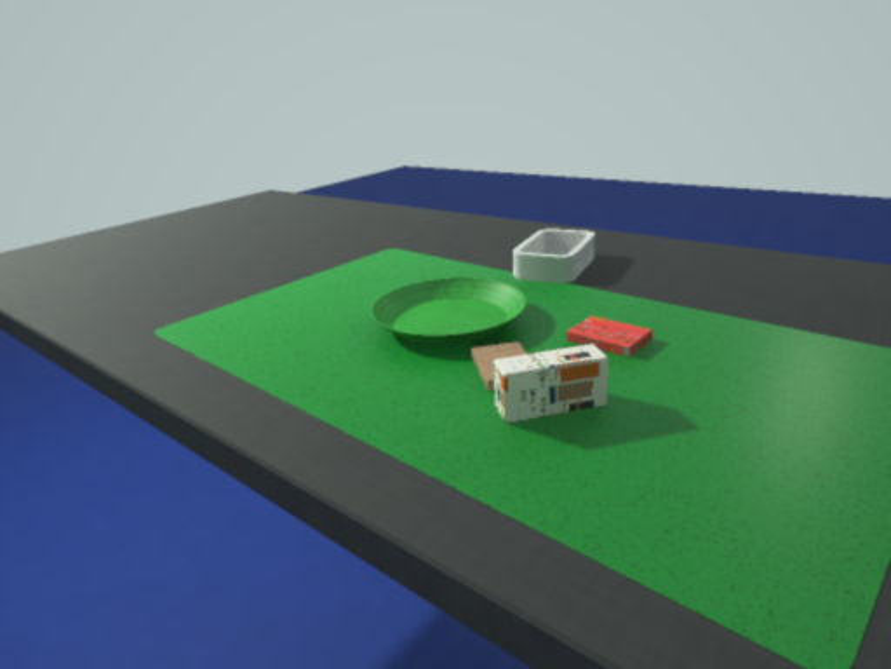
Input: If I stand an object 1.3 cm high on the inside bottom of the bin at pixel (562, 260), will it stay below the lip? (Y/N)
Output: Y
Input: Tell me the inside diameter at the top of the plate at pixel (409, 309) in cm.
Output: 12.9
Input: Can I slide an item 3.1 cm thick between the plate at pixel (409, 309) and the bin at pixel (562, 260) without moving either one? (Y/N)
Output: Y
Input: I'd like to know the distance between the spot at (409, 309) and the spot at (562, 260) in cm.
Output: 15.4
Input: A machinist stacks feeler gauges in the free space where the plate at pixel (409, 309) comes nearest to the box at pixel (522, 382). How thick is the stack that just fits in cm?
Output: 8.3
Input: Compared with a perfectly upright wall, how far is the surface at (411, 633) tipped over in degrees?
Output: 90
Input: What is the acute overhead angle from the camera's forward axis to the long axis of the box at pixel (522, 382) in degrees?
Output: 80
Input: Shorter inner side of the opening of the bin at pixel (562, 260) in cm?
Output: 5.0
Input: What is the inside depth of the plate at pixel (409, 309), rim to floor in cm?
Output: 1.4
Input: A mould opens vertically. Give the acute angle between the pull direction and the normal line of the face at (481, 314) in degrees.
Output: 0
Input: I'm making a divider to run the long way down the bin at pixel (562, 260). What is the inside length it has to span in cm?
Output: 8.3
